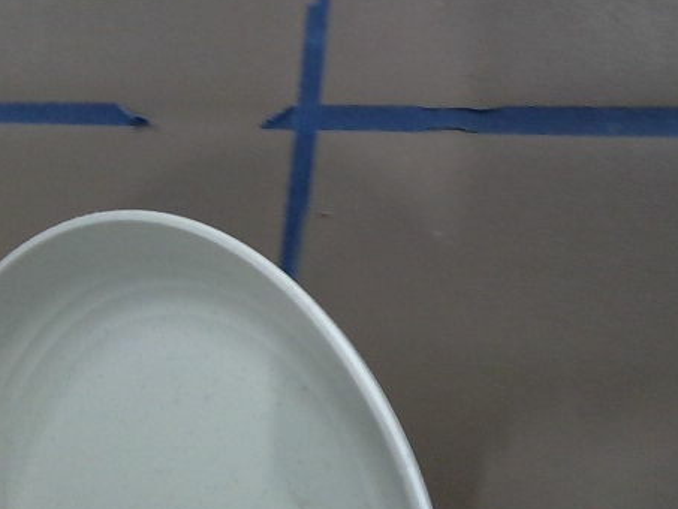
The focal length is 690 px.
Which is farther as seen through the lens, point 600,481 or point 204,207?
point 204,207

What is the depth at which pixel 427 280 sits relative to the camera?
247 millimetres

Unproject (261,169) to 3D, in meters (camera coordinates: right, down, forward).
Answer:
(-0.031, -0.033, 0.276)

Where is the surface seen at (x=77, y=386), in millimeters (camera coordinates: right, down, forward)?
(-83, 42, 227)

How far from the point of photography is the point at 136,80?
0.30 meters

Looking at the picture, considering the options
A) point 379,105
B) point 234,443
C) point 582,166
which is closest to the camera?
point 234,443

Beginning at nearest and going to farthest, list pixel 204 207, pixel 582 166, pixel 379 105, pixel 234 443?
pixel 234 443
pixel 582 166
pixel 379 105
pixel 204 207

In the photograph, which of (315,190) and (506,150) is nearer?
(506,150)

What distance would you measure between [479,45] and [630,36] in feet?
0.17

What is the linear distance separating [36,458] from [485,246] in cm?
16.6

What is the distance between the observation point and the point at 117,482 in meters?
0.22

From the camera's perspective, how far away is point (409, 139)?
0.834 feet

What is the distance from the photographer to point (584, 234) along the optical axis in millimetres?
228

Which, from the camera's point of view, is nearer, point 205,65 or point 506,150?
point 506,150

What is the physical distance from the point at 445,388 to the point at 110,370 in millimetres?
110

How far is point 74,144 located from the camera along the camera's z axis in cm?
31.2

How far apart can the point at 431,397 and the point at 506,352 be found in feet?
0.10

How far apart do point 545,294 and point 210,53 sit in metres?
0.17

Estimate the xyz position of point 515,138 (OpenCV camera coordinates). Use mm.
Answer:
(62, -41, 239)

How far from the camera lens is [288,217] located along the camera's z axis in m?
0.27

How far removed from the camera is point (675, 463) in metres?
0.21

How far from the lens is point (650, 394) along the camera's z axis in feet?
0.70

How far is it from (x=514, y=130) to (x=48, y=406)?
181 mm
